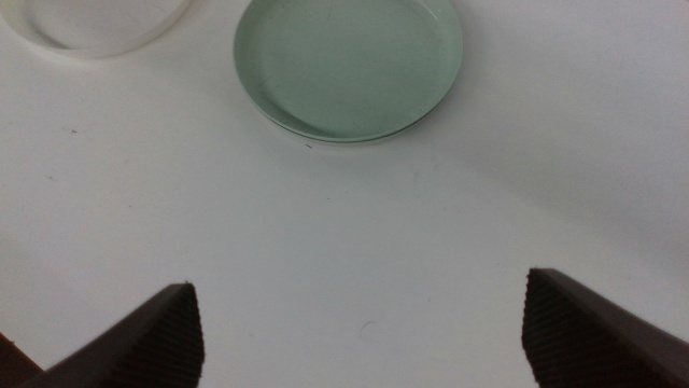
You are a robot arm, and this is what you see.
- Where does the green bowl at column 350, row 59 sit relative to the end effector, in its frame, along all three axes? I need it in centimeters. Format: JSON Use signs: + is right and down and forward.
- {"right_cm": -0.2, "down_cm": -3.8, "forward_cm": 32.7}
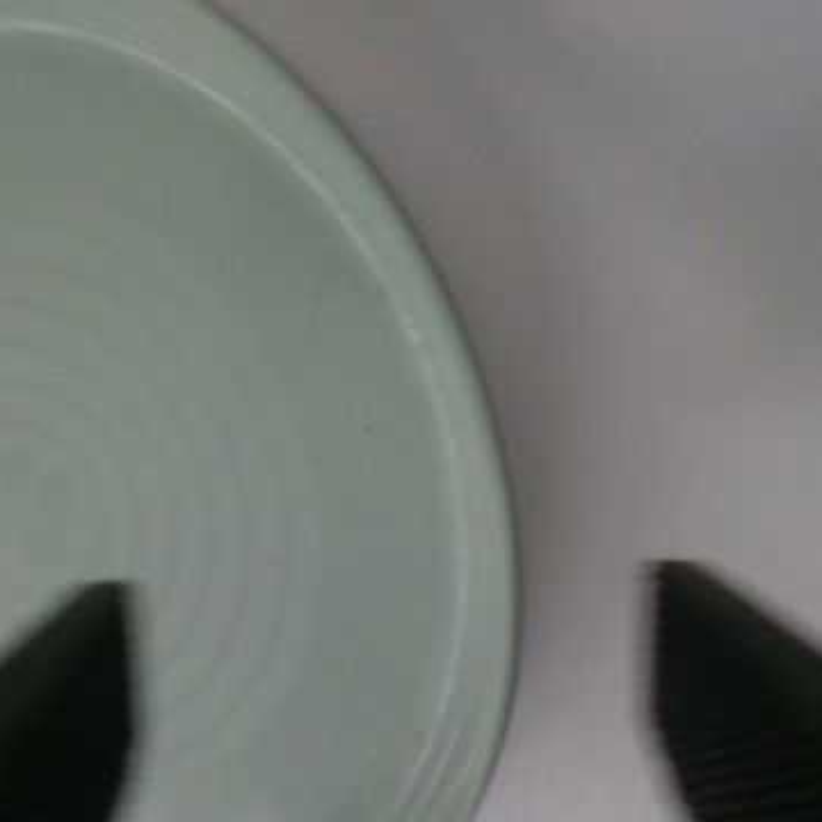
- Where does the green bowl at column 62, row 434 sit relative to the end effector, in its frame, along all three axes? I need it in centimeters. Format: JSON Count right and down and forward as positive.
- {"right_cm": -5.8, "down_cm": -0.6, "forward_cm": 6.8}
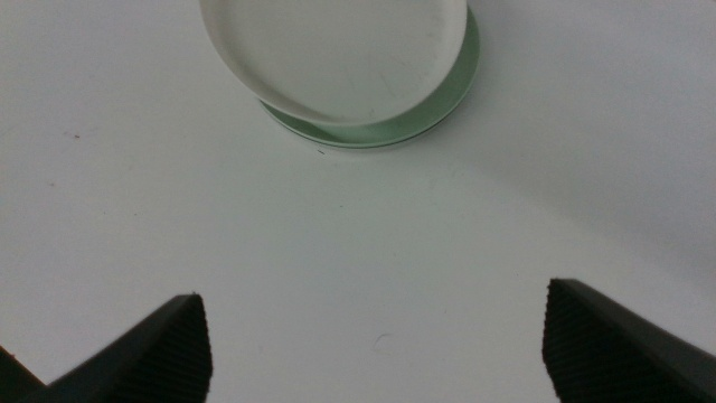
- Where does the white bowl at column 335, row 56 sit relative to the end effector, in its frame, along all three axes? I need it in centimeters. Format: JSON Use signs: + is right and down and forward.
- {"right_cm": -2.5, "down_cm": -4.3, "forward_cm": 32.7}
